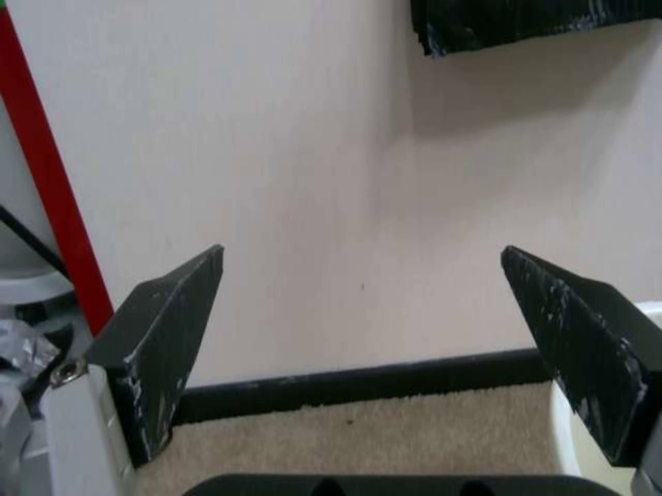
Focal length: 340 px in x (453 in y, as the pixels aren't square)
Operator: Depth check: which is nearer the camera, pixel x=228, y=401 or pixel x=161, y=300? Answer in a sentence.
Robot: Pixel x=161, y=300 is the nearer one.
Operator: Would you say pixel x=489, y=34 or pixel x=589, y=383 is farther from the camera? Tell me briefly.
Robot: Looks like pixel x=489, y=34.
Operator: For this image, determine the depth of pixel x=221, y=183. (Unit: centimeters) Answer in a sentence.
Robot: I'd estimate 42.9 centimeters.
